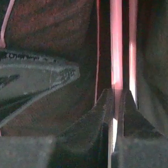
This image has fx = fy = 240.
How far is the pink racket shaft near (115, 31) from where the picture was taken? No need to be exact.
13 centimeters

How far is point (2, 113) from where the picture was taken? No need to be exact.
13 centimeters

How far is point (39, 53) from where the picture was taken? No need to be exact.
12 centimeters

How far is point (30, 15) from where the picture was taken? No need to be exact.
10 centimeters

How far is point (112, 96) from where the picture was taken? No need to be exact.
13 centimeters

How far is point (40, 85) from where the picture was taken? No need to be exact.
13 centimeters

